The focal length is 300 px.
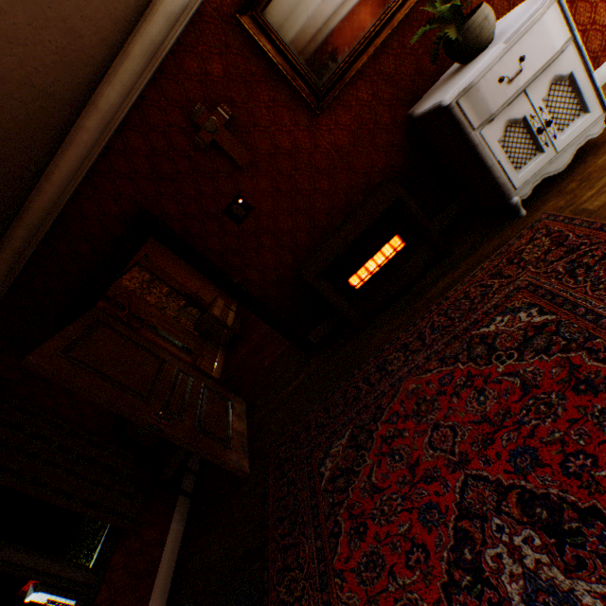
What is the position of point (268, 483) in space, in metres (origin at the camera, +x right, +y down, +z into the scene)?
(-0.32, 1.67, 2.81)

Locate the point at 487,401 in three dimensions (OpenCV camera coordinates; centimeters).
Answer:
(111, 59, 182)

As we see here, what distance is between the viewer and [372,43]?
8.50ft

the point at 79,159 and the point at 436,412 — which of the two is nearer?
the point at 436,412

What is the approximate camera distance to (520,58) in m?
2.07

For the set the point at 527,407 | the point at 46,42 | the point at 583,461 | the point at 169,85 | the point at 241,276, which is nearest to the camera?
the point at 583,461

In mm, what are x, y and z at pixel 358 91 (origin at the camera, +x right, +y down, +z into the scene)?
(504, -1925, 2756)

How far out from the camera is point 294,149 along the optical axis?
9.54 feet

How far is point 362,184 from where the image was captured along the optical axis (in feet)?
10.2

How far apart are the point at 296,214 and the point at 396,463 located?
7.88 ft

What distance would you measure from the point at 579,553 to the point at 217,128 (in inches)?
139

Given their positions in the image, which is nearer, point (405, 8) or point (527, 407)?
point (527, 407)

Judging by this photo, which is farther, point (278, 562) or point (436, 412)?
point (278, 562)

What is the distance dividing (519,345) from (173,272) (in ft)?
23.6

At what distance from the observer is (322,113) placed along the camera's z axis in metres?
2.74

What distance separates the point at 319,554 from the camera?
1990 millimetres

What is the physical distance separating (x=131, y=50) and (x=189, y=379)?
3.25m

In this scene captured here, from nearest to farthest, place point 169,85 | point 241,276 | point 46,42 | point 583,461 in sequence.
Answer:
1. point 583,461
2. point 46,42
3. point 169,85
4. point 241,276

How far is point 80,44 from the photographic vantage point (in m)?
2.04

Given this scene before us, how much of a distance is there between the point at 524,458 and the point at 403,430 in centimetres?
74

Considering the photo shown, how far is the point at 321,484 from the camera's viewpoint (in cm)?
235

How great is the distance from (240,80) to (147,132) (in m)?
0.95

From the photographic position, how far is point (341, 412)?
8.83ft
